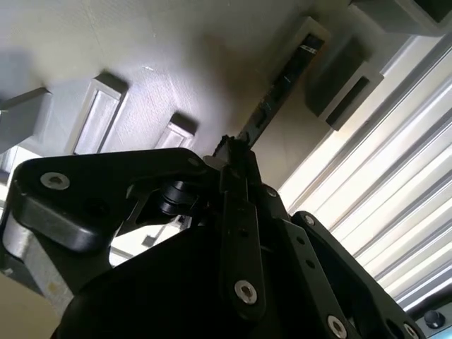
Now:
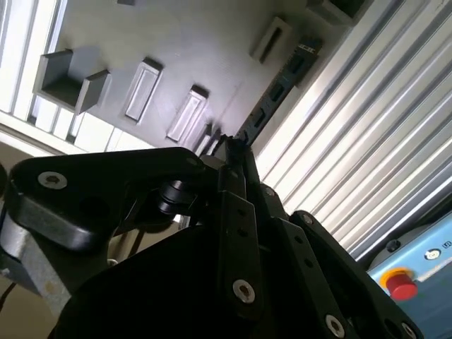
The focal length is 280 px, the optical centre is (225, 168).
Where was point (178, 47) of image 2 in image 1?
[151, 57]
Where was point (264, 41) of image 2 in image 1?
[282, 52]
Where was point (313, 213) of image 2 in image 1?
hidden
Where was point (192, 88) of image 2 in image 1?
[172, 119]
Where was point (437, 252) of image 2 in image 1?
out of view
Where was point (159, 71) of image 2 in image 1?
[121, 94]
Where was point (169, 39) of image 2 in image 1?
[138, 45]
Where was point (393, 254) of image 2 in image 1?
[437, 333]
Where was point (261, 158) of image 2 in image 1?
hidden
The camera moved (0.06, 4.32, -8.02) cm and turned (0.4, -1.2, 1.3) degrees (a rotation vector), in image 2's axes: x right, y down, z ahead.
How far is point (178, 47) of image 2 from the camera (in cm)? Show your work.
In image 1: (151, 57)
Lens distortion: small
Corrected for the turn = (151, 57) rotated by (-0.4, 1.2, -1.3) degrees = (155, 61)
Shift in x = 155 - 178 = -23 px
Pixels from centre = 155 - 225 = -70 px
Depth = (focal length * move right - pixels from centre * move ahead) / shift = (280 * 0.06 - (-70) * (-8.02)) / (-23) = (16.8 - 561.4) / (-23) = -544.6 / (-23) = 23.7 cm
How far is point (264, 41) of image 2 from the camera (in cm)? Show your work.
In image 1: (282, 52)
Lens distortion: small
Corrected for the turn = (282, 52) rotated by (-0.4, 1.2, -1.3) degrees = (285, 52)
Shift in x = 285 - 264 = 21 px
Pixels from centre = 285 - 225 = 60 px
Depth = (focal length * move right - pixels from centre * move ahead) / shift = (280 * 0.06 - 60 * (-8.02)) / 21 = (16.8 - (-481.2)) / 21 = 498 / 21 = 23.7 cm
